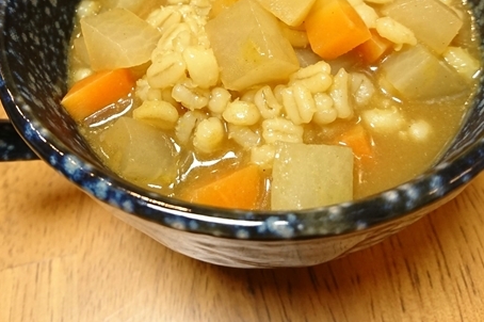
In this image, the depth of the orange carrot piece at pixel (231, 190) is roughly 22.6 centimetres.
The vegetable soup at pixel (273, 59) sits 23.1 centimetres from the camera.
